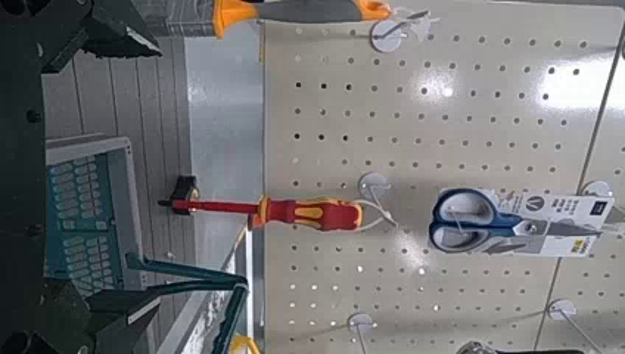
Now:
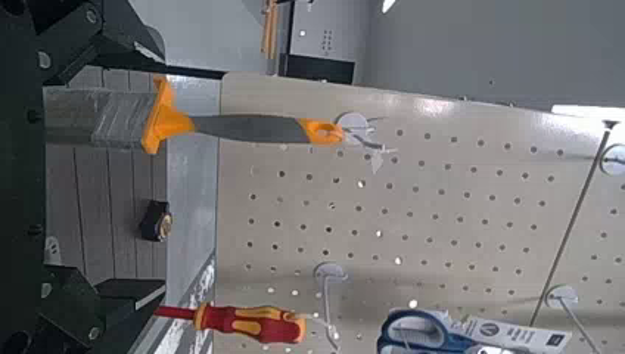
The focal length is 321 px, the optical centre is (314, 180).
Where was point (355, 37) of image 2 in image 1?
hidden
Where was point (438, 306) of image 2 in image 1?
hidden
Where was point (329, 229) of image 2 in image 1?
[370, 138]
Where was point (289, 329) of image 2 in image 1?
[348, 213]
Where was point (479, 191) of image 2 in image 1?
[509, 89]
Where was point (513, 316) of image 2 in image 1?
hidden
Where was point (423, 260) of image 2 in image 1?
[461, 164]
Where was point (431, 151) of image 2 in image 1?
[461, 52]
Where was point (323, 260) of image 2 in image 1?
[367, 170]
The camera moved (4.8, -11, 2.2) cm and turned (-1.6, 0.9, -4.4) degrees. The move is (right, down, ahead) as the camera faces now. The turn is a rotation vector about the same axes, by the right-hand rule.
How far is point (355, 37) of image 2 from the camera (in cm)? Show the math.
In image 1: hidden, so can't triangulate
Depth ~ 231.2 cm
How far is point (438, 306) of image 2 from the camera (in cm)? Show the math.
In image 1: hidden, so can't triangulate
Depth ~ 39.0 cm
